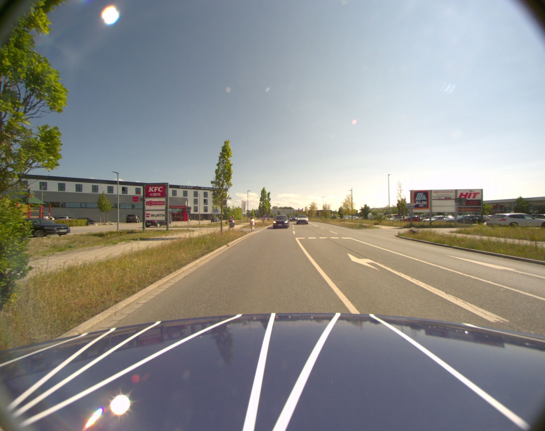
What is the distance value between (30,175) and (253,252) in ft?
22.9

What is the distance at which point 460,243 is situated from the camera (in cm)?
1032

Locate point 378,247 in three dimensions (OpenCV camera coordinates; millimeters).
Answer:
(5470, 1536, 10000)

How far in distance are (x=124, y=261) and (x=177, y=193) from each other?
81.0 metres

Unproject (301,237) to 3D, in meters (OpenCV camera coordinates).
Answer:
(2.06, 1.49, 14.17)

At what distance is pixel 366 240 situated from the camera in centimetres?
1283

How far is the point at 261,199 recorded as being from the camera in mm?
34543

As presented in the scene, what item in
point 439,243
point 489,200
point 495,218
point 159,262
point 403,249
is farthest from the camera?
point 489,200

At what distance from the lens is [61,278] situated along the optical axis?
456cm

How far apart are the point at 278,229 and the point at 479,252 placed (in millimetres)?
16684

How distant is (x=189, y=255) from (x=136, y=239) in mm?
7591

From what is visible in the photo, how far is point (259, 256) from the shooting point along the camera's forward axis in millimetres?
7828

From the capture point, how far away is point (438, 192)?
2338 centimetres

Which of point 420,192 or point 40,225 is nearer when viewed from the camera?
point 40,225

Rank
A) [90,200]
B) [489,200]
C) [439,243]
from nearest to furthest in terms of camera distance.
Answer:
[439,243] → [90,200] → [489,200]

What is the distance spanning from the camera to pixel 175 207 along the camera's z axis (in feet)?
182

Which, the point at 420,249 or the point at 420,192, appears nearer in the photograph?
the point at 420,249

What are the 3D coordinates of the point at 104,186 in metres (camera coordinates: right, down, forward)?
(-60.08, -10.84, 67.90)

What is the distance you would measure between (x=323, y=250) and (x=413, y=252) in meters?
4.05

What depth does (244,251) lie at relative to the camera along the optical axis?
29.8 ft

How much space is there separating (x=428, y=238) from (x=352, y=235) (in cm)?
504

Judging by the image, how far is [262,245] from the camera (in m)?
10.8

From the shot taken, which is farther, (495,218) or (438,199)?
(438,199)
